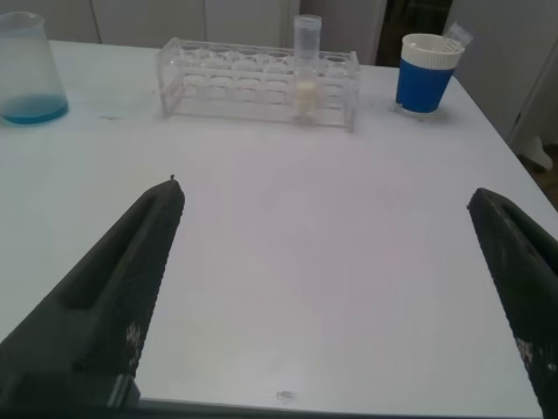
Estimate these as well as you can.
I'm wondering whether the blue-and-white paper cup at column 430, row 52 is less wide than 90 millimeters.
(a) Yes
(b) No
a
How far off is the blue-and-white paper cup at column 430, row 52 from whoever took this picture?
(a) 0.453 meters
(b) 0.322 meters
a
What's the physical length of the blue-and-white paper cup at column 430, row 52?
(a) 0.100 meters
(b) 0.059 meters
a
